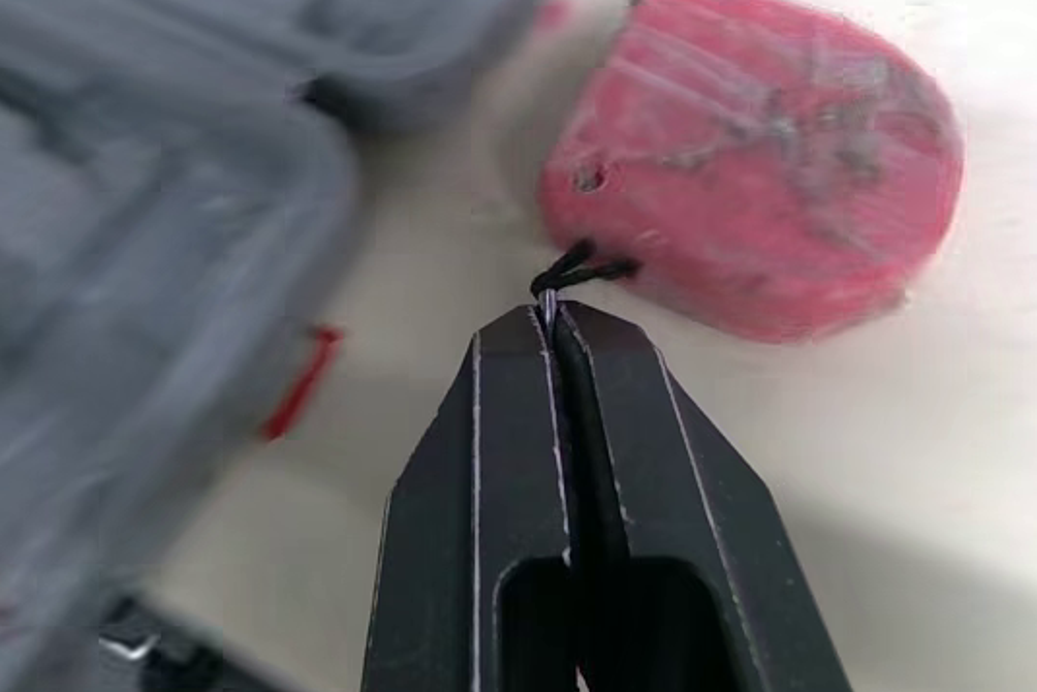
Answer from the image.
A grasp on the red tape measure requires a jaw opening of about 5.2 cm.
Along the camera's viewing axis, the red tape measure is 10.2 cm out.
